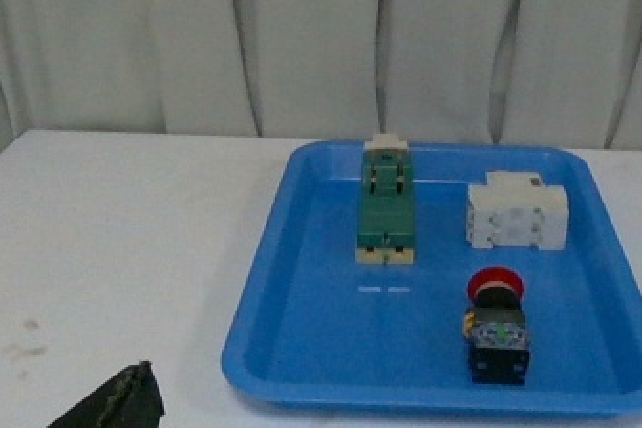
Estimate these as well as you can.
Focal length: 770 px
Where in the image can you see a button? Answer "absent" if you can't see it.
x=499, y=325
